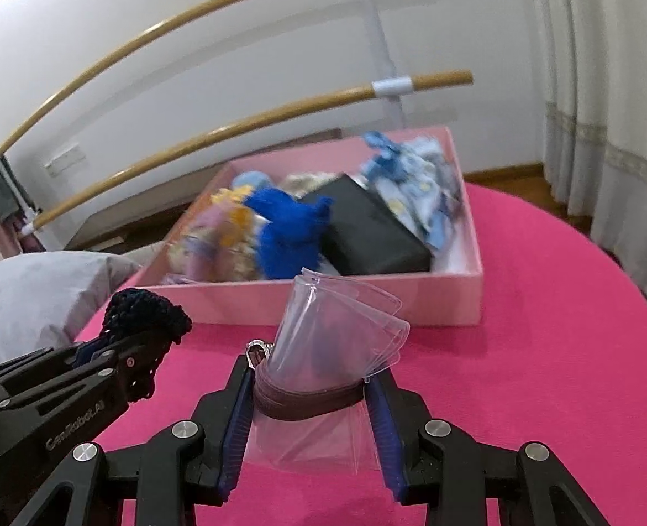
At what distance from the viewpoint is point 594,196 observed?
89.7cm

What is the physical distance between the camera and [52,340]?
38.0cm

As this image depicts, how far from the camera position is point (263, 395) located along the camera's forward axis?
0.101 meters

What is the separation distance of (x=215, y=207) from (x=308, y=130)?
1.014 m

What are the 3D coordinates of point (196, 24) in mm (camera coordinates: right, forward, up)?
(-419, 908, 828)

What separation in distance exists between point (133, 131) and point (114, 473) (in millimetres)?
1425

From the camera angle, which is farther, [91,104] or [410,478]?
[91,104]

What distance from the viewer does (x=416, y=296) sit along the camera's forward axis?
17.5 centimetres

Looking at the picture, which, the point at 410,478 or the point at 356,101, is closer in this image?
the point at 410,478

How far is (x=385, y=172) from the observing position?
0.237 m

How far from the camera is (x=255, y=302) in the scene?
8.46 inches

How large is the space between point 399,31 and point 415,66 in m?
0.138

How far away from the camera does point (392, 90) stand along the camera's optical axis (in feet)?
2.791

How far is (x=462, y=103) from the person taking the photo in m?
1.099

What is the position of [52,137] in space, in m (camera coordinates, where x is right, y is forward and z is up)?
(-1.208, 1.104, 0.588)

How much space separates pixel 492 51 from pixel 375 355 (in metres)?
1.301

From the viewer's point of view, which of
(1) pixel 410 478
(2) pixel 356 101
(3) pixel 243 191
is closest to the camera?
(1) pixel 410 478

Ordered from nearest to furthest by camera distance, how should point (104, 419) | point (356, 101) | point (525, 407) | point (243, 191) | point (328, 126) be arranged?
point (104, 419), point (525, 407), point (243, 191), point (356, 101), point (328, 126)

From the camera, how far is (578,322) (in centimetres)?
15.7

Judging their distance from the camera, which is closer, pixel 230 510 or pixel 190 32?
pixel 230 510

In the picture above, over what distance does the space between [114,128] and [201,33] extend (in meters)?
0.532

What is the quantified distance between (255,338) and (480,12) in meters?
1.273

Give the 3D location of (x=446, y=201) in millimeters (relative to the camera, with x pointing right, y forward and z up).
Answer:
(90, 236, 46)
